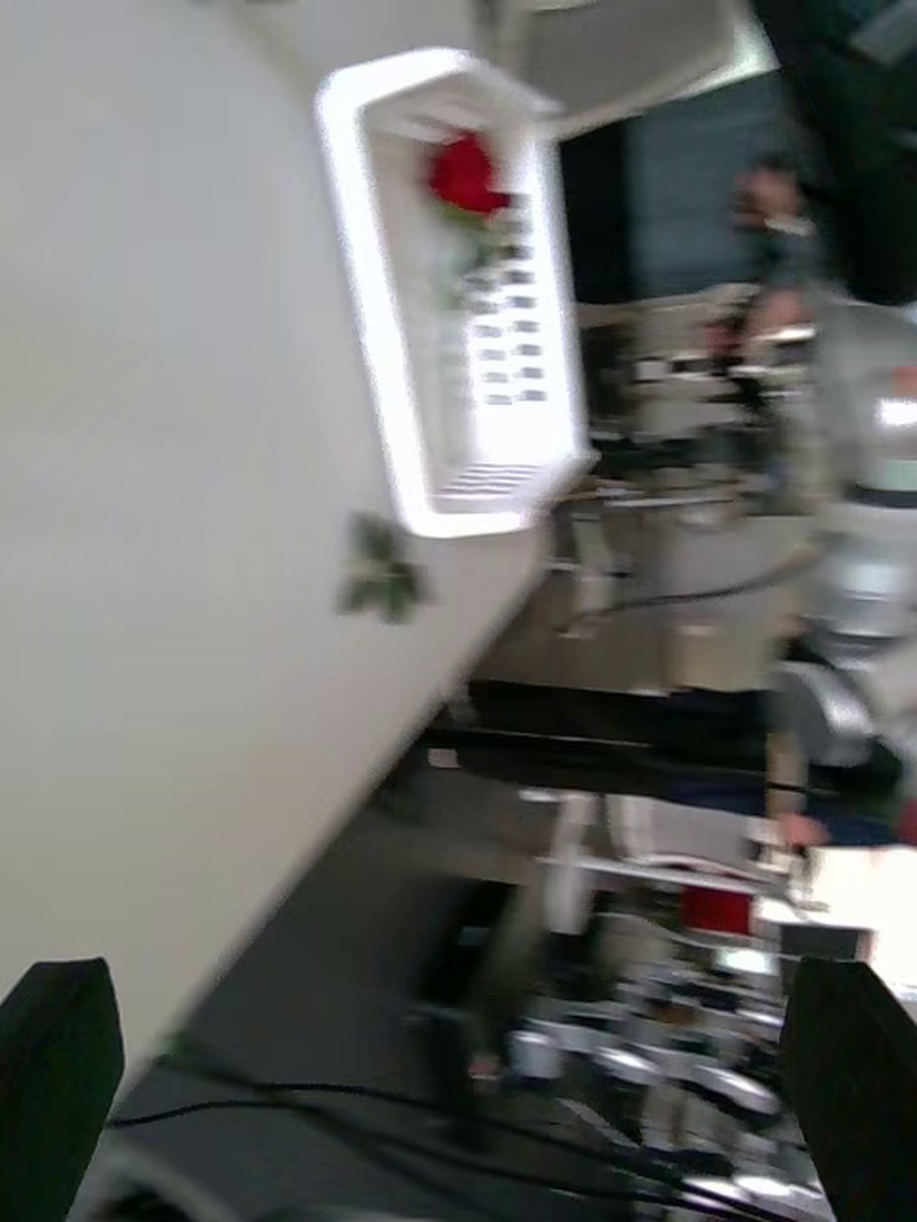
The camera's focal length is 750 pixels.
Would the red flower at [463, 172] go between two walls 0.04 m apart?
Answer: No
